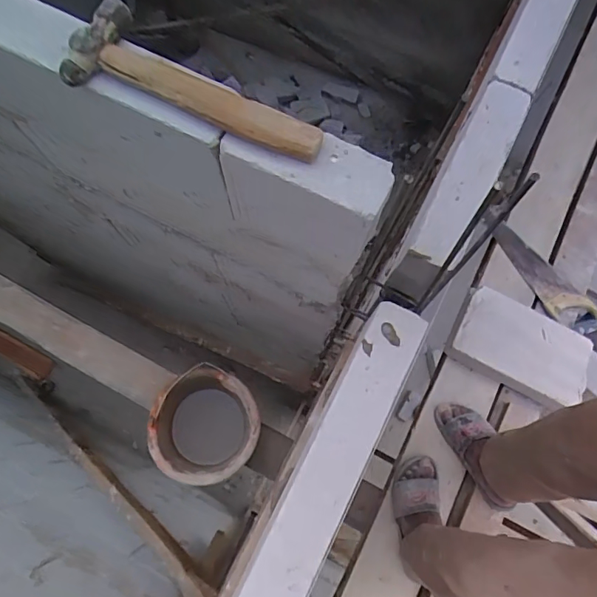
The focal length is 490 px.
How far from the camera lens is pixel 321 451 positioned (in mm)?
662

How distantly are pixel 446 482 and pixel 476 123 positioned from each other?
2.857ft

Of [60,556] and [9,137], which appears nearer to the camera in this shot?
[9,137]

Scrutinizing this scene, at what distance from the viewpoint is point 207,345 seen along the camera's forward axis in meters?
1.913

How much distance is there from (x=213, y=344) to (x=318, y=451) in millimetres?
1302

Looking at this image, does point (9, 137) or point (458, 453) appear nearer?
point (9, 137)

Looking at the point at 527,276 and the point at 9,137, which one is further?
the point at 527,276

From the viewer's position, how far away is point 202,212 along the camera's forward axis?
74.3 cm

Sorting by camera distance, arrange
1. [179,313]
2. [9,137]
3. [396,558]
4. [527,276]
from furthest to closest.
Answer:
[179,313] > [527,276] > [396,558] > [9,137]

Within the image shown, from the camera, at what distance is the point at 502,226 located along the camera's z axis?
147.0 centimetres

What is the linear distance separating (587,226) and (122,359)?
145.0 centimetres

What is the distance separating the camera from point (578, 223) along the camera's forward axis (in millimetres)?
1516

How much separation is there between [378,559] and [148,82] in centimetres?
111.9

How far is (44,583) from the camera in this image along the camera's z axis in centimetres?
119.2

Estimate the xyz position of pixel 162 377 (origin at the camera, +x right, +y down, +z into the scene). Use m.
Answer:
(-0.380, 0.219, 1.352)

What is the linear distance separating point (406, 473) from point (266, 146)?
947mm

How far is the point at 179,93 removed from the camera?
1.674 ft

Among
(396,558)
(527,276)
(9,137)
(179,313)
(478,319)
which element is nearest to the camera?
(9,137)

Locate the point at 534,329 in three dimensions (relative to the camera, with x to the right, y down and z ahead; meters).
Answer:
(0.634, 0.082, 1.302)

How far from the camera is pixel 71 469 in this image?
6.891 feet

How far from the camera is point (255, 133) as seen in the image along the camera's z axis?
49.7 cm

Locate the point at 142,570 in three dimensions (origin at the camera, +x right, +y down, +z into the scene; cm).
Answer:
(-48.2, 84.0, 149.7)

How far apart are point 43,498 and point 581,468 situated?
165.2 centimetres
